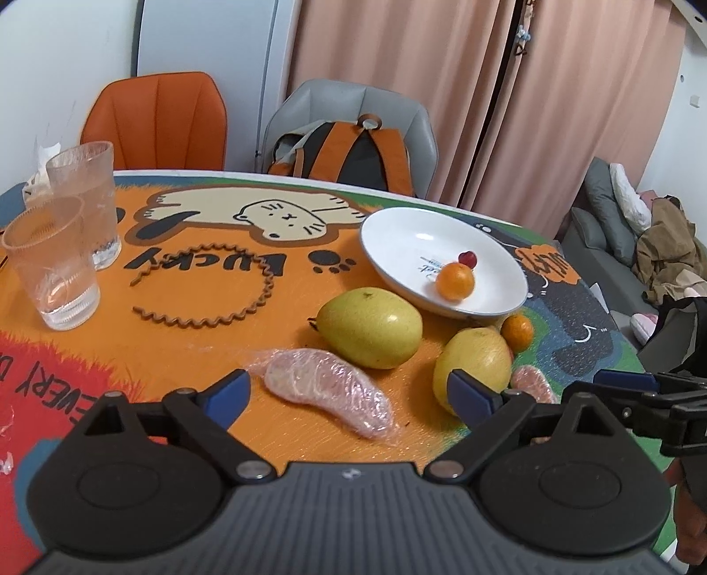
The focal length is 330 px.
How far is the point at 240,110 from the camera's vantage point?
0.932m

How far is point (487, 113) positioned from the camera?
1.382 m

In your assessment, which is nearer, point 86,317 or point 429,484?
point 429,484

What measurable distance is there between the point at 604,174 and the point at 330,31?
1888 millimetres

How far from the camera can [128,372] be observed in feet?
0.683

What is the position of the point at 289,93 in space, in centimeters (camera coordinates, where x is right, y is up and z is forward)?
(-27.8, 92.2, 128.7)

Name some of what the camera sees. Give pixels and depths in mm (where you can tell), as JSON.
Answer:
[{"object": "yellow-green pear", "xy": [370, 327], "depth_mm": 235}, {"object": "wavy brown ring", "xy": [203, 288]}, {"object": "large yellow fruit", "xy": [473, 358], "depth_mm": 223}, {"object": "white plate", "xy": [398, 239], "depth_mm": 405}]

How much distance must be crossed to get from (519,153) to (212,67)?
153.9cm

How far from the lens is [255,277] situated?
0.323 metres

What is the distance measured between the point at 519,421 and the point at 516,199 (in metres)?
1.966

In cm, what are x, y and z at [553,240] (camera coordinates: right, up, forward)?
(140.1, 37.3, 193.2)

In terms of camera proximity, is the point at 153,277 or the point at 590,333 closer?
the point at 153,277

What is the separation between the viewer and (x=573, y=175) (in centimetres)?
161.9

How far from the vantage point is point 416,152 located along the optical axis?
81.3 centimetres

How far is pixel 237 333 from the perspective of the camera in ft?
0.869

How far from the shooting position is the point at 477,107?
1.349 meters

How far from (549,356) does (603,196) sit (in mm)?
2031

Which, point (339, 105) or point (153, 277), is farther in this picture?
point (339, 105)
